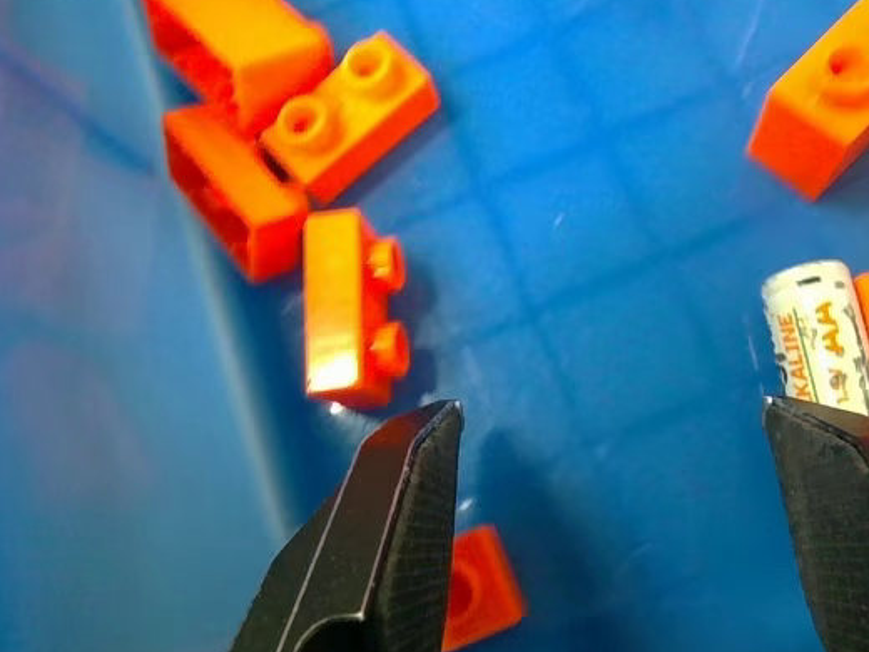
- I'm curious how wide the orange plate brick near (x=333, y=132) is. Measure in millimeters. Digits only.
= 17
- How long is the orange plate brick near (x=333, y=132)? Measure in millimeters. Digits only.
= 34
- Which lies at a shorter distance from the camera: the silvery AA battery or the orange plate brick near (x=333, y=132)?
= silvery AA battery
